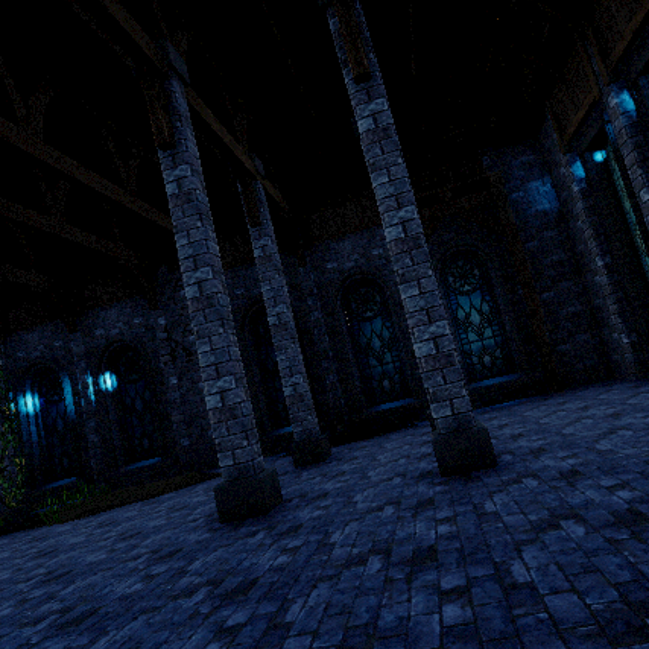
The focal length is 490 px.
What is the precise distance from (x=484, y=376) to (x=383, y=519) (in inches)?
387

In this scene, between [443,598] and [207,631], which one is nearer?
[443,598]

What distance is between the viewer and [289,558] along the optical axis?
4.43m

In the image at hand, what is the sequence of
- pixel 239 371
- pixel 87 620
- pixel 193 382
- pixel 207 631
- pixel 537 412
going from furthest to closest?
pixel 193 382 → pixel 537 412 → pixel 239 371 → pixel 87 620 → pixel 207 631

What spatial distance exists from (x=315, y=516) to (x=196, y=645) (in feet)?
9.05

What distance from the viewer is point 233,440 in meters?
6.80

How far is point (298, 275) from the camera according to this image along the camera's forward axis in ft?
49.0

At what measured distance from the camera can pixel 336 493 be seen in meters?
6.81

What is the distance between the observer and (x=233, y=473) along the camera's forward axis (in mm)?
6760

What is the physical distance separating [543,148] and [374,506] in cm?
1211

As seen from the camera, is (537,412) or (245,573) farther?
(537,412)

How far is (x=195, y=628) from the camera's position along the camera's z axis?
11.2 feet

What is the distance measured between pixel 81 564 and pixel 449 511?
4794mm

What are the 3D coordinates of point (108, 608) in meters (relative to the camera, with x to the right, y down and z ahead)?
(-1.89, 2.50, 4.29)

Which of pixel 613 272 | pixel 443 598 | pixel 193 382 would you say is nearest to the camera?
pixel 443 598

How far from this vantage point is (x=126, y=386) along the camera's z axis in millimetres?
16211

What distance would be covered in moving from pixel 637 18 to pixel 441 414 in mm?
7162

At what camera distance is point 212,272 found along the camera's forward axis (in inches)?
282

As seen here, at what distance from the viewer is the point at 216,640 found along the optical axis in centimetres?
313

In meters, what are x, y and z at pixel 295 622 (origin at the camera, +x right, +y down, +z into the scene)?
(-0.18, 1.91, 3.11)

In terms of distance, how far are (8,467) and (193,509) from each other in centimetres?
682

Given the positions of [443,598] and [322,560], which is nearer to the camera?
[443,598]

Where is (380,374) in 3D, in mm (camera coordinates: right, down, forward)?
(1691, 1522, 14526)
